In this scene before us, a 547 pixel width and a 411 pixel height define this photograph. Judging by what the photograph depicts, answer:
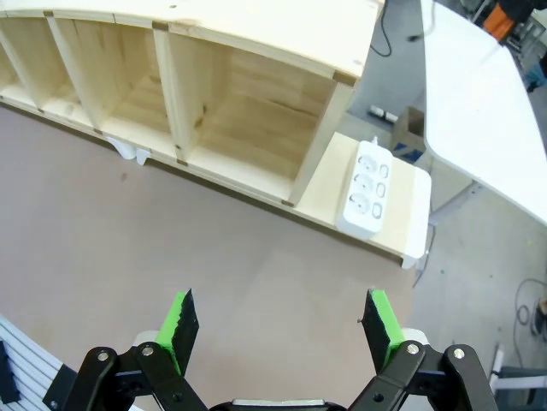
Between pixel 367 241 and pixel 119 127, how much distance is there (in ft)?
1.609

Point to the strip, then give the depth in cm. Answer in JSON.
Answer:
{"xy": [365, 191], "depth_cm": 50.3}

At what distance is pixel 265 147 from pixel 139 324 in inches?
14.42

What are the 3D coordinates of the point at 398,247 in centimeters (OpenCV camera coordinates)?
(22.0, 6.1, 51.6)

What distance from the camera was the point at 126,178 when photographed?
54.5 cm

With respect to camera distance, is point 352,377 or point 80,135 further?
point 80,135

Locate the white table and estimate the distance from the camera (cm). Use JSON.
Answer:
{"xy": [478, 95], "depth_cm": 89.2}

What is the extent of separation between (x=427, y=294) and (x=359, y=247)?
47.90 inches

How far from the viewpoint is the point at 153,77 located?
22.24 inches

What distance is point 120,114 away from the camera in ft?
1.698

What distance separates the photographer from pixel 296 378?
45.1cm

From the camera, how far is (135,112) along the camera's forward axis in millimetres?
524

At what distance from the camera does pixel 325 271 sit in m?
0.532

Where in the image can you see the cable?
(383, 30)

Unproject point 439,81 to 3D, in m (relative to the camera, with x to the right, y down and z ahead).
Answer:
(0.548, -0.433, 0.862)

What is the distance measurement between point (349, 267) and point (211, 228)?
256mm

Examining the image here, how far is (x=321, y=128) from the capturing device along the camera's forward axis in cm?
32.7

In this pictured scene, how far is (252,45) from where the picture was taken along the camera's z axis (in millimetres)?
257

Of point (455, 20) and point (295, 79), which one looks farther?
point (455, 20)
